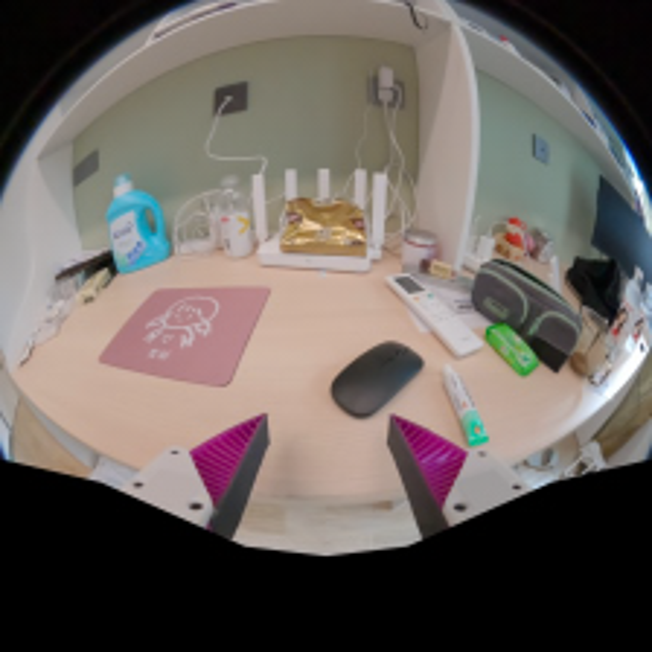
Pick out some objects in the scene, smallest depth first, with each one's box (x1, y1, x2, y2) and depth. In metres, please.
1. white green tube: [442, 364, 489, 445]; 0.192 m
2. black computer mouse: [332, 341, 422, 419]; 0.252 m
3. green plastic packet: [486, 323, 538, 375]; 0.287 m
4. pink mouse pad: [99, 288, 271, 387]; 0.327 m
5. white remote control: [387, 274, 483, 358]; 0.346 m
6. gold foil package: [279, 198, 367, 256]; 0.427 m
7. glass jar: [402, 230, 440, 274]; 0.441 m
8. white router: [253, 169, 387, 274]; 0.467 m
9. clear plastic bottle: [221, 175, 253, 259]; 0.485 m
10. blue detergent bottle: [105, 175, 172, 274]; 0.489 m

